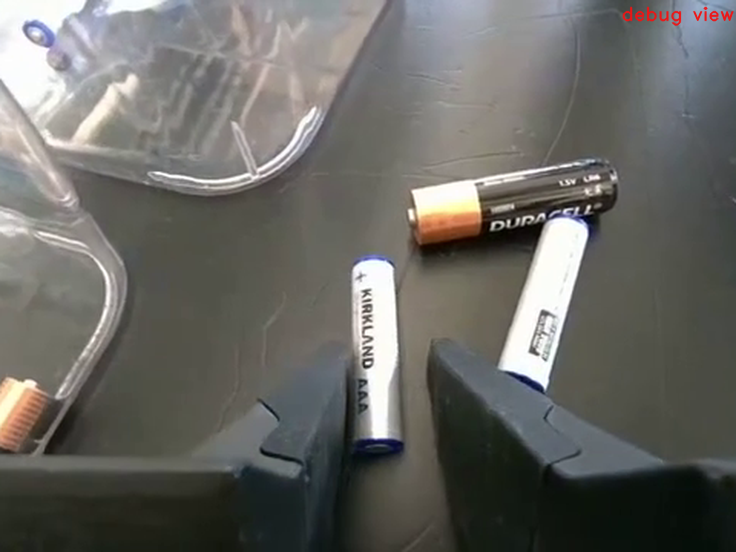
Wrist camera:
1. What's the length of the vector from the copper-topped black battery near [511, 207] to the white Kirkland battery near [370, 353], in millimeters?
42
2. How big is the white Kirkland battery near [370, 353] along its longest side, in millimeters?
39
